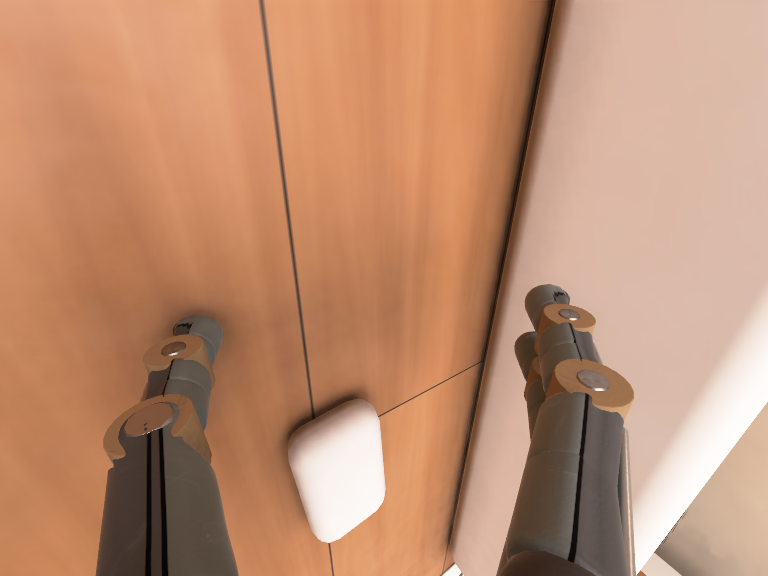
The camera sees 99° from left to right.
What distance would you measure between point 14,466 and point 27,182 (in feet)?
0.301

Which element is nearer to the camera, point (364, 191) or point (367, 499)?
point (364, 191)

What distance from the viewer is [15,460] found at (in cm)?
10.5

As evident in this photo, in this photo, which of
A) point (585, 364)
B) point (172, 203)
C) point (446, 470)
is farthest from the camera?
point (446, 470)

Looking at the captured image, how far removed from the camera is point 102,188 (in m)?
0.091

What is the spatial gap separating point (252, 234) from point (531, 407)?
0.108m

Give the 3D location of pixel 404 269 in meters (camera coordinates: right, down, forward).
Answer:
(0.011, -0.010, 0.169)

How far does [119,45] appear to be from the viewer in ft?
0.271

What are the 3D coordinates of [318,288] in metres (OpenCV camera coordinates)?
(-0.029, 0.000, 0.144)

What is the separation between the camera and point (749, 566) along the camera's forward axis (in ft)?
3.180

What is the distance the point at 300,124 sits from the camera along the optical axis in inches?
4.48

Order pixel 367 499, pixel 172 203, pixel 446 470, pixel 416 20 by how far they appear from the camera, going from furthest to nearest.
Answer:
pixel 446 470 > pixel 367 499 > pixel 416 20 > pixel 172 203

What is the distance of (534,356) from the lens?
0.109m

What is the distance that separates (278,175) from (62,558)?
0.553 ft

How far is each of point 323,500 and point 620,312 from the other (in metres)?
0.174

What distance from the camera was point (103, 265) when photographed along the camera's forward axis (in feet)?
0.321

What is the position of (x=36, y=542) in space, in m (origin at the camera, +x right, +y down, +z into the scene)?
(-0.126, 0.092, 0.118)

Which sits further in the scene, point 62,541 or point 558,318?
point 62,541

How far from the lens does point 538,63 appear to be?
166mm

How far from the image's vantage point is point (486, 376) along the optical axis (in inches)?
9.69

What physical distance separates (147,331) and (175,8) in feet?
0.314

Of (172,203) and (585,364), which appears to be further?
(172,203)

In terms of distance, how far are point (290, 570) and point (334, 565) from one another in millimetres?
46
